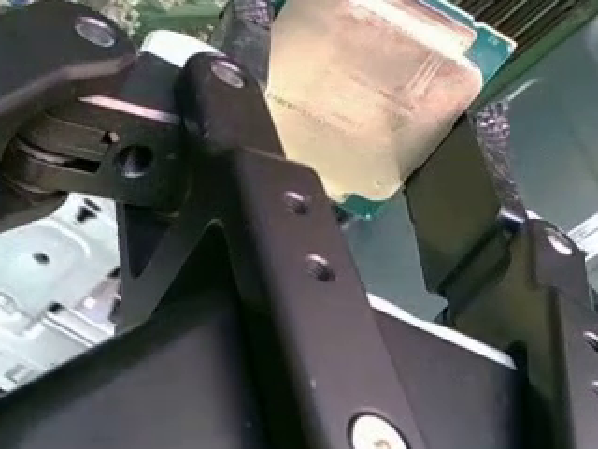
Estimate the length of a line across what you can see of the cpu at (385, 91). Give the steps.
Physical size: about 4.2 cm
Opposite edges: (278, 11), (444, 136)
Size in the image = sqrt((444 - 278)^2 + (136 - 11)^2) = 208 px
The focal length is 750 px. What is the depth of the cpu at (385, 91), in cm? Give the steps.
Depth = focal length * physical size / size in the image = 750 * 4.2 / 208 = 15.1 cm
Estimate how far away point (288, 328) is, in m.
0.07
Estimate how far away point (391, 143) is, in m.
0.15
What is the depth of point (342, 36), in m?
0.14
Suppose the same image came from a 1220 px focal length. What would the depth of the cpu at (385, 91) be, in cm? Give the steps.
Depth = focal length * physical size / size in the image = 1220 * 4.2 / 208 = 24.6 cm
